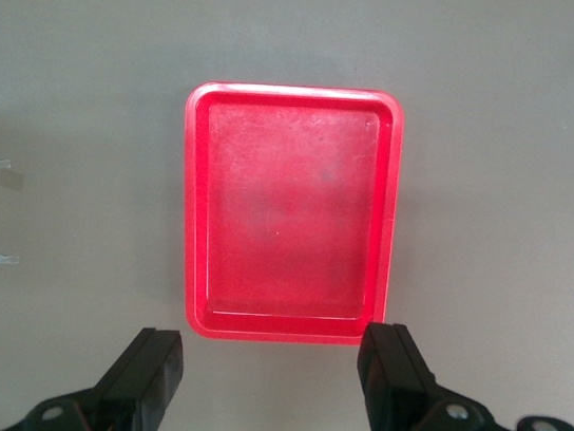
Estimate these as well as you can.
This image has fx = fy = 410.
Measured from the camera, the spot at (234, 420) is 62 centimetres away.
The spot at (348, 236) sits 55 centimetres from the camera.
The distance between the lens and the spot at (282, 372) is 60 centimetres.
